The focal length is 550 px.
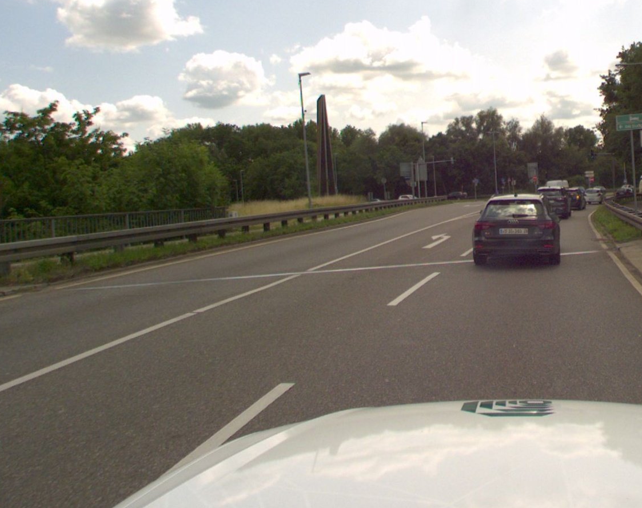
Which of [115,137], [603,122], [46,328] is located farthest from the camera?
[603,122]

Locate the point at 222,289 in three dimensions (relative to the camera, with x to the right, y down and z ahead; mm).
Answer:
(-1431, 527, 10061)

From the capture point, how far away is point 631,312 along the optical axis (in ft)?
19.9

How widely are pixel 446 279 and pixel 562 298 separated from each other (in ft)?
8.46

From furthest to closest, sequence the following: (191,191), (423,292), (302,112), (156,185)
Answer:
(302,112)
(191,191)
(156,185)
(423,292)

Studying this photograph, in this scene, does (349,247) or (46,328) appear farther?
(349,247)

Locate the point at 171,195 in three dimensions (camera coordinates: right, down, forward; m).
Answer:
(-4.74, -2.05, 21.51)

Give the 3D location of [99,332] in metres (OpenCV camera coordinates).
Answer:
(-2.30, 0.83, 7.50)

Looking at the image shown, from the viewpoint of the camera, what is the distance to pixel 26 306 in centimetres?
976

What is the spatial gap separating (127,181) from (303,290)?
46.0ft

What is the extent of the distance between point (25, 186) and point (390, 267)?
18822mm

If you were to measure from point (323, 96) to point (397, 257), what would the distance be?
50.3 m

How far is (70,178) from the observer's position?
22568mm

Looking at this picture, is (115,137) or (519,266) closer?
(519,266)

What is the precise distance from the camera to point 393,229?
2230 cm

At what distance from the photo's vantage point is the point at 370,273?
10.8 meters

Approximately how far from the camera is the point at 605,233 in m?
15.9

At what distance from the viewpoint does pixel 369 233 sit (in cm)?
2089

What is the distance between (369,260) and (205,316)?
18.5 ft

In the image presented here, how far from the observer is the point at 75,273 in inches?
478

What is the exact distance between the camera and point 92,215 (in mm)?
19850

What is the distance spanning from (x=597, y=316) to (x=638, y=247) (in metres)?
6.61

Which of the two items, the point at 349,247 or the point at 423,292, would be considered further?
the point at 349,247
